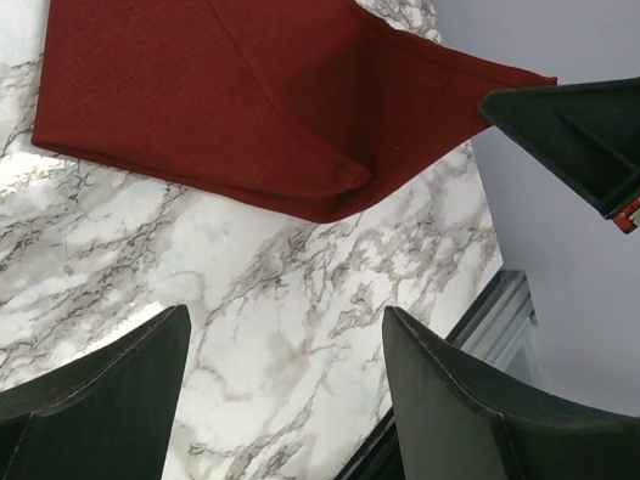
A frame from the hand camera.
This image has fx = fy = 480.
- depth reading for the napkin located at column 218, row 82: 13.5 in
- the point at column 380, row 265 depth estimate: 18.7 in
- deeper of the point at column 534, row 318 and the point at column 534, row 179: the point at column 534, row 318
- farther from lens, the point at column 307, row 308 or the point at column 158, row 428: the point at column 307, row 308
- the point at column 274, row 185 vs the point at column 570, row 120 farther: the point at column 274, row 185
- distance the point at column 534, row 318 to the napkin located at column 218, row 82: 23.2 in
